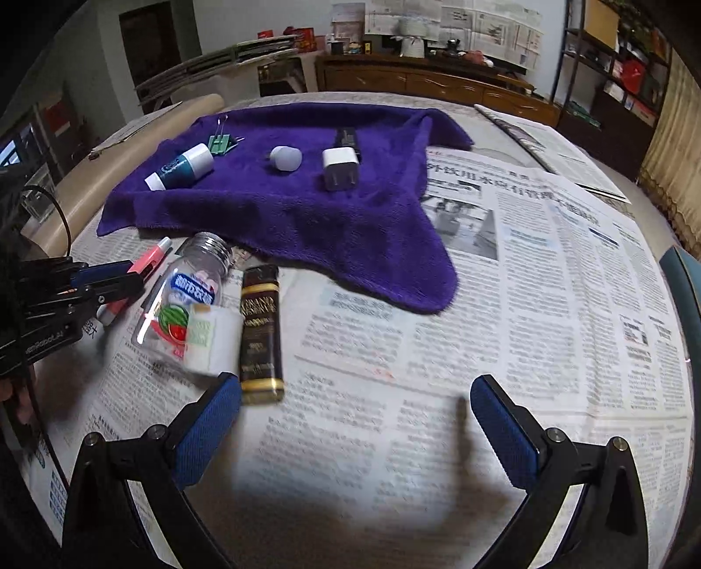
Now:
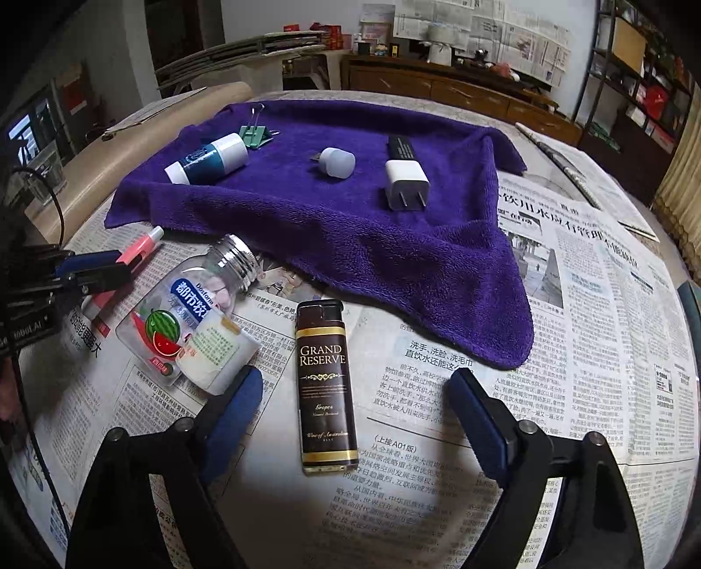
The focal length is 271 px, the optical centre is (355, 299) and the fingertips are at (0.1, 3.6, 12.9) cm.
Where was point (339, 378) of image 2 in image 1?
[270, 324]
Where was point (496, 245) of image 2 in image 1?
[398, 201]
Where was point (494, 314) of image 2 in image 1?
[410, 265]
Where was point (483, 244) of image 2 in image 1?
[386, 202]
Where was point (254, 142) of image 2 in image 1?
[221, 149]
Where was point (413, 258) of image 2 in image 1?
[326, 221]
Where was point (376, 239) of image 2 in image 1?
[297, 210]
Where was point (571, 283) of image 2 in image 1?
[510, 238]
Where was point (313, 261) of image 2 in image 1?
[255, 237]
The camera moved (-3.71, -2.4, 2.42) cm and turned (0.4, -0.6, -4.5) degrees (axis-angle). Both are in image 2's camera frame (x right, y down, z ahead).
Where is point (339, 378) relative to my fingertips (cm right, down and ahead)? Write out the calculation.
In image 1: (270, 324)
Lens distortion: small
Without the rotation = (270, 324) rotated by (-0.4, 0.6, 4.5) degrees = (271, 319)
Disparity in x = 271 - 339 = -68 px
Pixels from centre = 271 - 355 = -84 px
Depth = (focal length · move right - pixels from centre · move ahead) / disparity = (271 · (-3.71) - (-84) · 2.42) / (-68) = (-1005.41 - (-203.28)) / (-68) = -802.13 / (-68) = 11.8 cm
Right of the camera = (x - centre x) · depth / focal length = (339 - 355) · 11.8 / 271 = -0.7 cm
Down from the camera = (y - centre y) · depth / focal length = (378 - 299) · 11.8 / 271 = 3.4 cm
Offset = (right, down, depth) - fingertips = (-0.7, 3.4, 11.8) - (0.1, 3.6, 12.9) = (-0.8, -0.2, -1.1) cm
Is that point where the fingertips would close? yes
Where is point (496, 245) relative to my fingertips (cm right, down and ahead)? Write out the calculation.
In image 1: (398, 201)
Lens distortion: too large to triangulate
Depth ≈ 11.3 cm
Right of the camera ≈ 6.6 cm
Down from the camera ≈ -2.5 cm
Offset = (right, down, depth) - fingertips = (6.6, -2.5, 11.3) - (0.1, 3.6, 12.9) = (6.5, -6.1, -1.6) cm
Is that point where the fingertips would close? no
